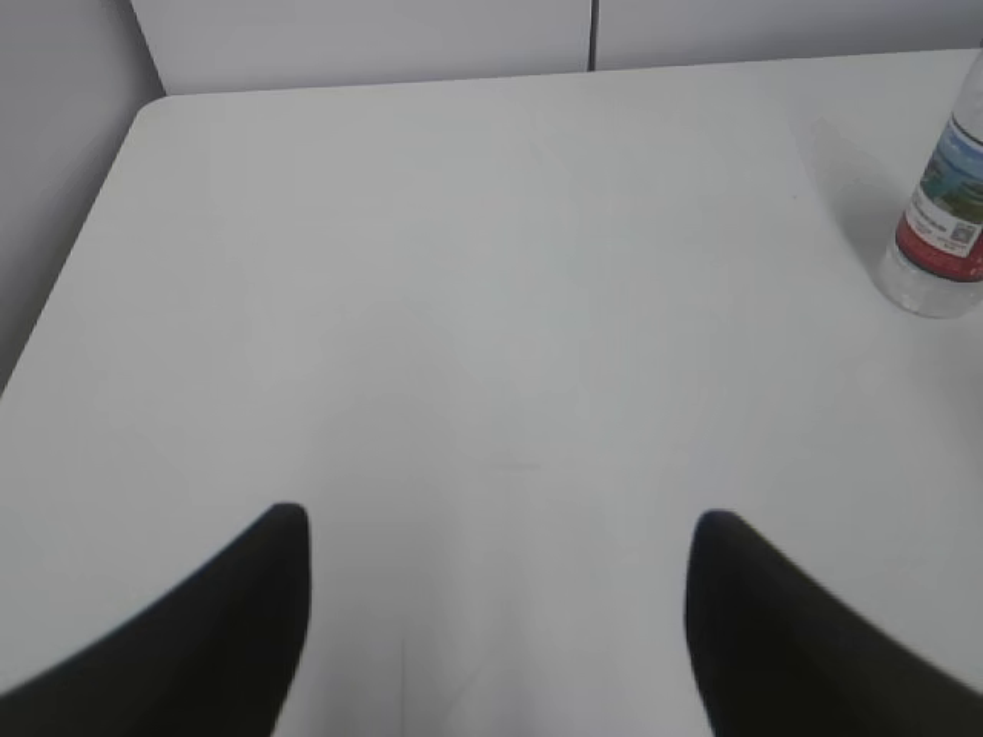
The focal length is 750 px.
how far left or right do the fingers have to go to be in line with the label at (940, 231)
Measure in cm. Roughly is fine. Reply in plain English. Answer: Approximately 24 cm to the right.
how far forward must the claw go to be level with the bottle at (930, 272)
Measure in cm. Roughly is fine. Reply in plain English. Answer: About 32 cm.
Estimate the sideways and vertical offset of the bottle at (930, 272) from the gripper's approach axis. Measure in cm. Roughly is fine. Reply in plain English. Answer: Shift 24 cm to the right and 4 cm down.
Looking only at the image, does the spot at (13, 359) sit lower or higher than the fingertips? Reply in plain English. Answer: In the image, the spot at (13, 359) appears higher than the fingertips.
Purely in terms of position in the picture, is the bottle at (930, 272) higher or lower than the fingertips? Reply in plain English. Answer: In the picture, the bottle at (930, 272) appears higher than the fingertips.
